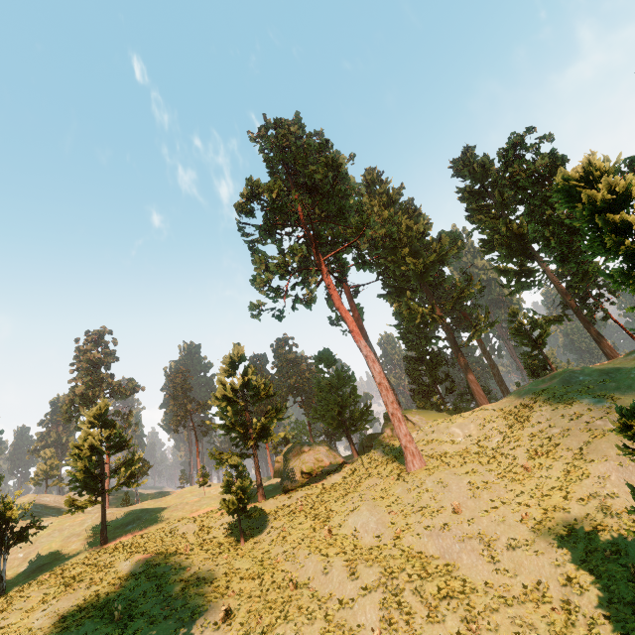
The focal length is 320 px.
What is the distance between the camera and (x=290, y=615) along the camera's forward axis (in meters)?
15.9

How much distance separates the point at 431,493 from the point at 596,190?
68.1 ft

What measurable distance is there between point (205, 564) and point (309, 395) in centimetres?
4563

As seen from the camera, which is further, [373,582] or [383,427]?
[383,427]

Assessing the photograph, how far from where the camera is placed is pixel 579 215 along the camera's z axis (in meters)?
11.6

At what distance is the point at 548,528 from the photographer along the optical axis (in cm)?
1759

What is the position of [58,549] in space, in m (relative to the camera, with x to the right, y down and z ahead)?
(-26.89, 24.01, 32.91)

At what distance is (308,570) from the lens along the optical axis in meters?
19.0

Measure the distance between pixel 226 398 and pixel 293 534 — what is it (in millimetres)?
14731

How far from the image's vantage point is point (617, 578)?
14.0 meters

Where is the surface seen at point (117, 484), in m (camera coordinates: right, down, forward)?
(-19.87, 16.62, 31.56)

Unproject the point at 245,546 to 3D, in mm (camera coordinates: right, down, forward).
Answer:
(-5349, 17006, 23609)

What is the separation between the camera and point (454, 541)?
60.2ft

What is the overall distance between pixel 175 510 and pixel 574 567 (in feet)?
120

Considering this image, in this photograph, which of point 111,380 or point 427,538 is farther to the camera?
point 111,380

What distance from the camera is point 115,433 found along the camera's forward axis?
3594 cm

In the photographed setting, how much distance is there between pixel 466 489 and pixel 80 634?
24421mm

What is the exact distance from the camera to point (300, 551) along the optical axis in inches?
806

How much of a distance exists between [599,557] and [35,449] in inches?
4190

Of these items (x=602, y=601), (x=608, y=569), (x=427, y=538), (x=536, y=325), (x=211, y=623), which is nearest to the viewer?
(x=602, y=601)

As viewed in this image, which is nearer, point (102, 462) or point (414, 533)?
point (414, 533)

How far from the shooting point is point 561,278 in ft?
189

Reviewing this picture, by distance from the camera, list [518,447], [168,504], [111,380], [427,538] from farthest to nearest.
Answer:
[111,380] > [168,504] > [518,447] > [427,538]
